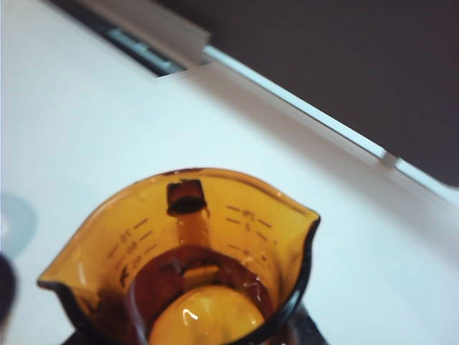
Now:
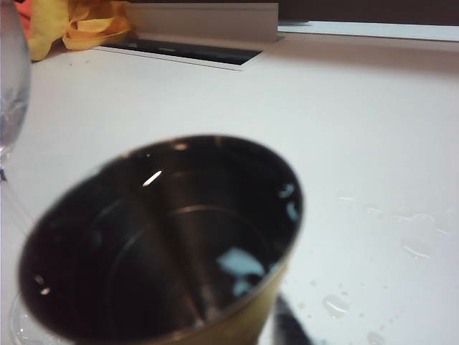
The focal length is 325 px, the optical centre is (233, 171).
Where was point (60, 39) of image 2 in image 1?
out of view
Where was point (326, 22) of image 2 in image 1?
[245, 66]
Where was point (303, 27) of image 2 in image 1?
[225, 60]
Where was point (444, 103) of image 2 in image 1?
[285, 180]
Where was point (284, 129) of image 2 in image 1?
[160, 160]
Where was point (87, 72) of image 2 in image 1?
[4, 18]
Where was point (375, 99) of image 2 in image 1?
[242, 158]
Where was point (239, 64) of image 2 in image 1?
[159, 75]
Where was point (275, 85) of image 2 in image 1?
[175, 111]
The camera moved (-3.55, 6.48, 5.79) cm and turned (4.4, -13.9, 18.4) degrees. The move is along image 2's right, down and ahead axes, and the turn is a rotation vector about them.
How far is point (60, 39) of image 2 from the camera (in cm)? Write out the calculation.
In image 1: out of view, so can't triangulate
Depth ~ 64.5 cm
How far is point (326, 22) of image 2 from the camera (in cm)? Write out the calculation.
In image 1: (245, 66)
Lens distortion: small
With the camera's turn undone = (245, 66) rotated by (-4.4, 13.9, -18.4) degrees = (293, 79)
Parallax in y = 79 - 22 = 57 px
Pixels from centre = 79 - 171 = -92 px
Depth = (focal length * move down - pixels from centre * move ahead) / parallax = (325 * 6.48 - (-92) * 5.79) / 57 = (2106 - (-532.68)) / 57 = 2638.68 / 57 = 46.3 cm
